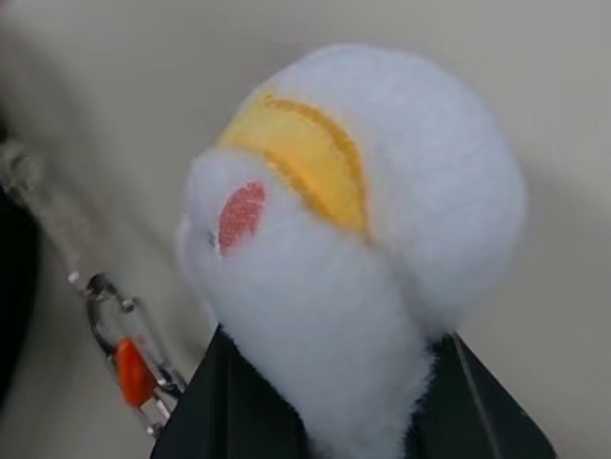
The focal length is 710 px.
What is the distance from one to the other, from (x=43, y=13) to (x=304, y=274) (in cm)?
12.1

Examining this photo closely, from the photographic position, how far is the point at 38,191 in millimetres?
132

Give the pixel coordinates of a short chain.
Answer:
[75, 261]

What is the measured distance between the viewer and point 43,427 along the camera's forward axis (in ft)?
0.404

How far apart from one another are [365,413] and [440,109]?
33 millimetres

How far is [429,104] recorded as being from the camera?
3.01 inches

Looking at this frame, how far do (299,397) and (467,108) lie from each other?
0.118ft

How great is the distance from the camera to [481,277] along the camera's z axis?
7.3 centimetres

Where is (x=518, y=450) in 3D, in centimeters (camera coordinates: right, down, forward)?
(1.9, 2.0, 6.4)

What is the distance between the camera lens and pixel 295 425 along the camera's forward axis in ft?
0.208

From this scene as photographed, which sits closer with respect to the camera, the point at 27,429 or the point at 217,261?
the point at 217,261

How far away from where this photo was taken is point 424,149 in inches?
2.88

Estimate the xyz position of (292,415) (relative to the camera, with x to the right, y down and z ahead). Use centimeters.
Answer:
(-0.1, 1.7, 6.5)

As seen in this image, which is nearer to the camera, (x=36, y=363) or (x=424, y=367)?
(x=424, y=367)

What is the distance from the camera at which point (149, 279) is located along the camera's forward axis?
132 mm

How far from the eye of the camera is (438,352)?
0.073 metres

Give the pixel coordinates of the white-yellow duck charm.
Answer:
(361, 200)
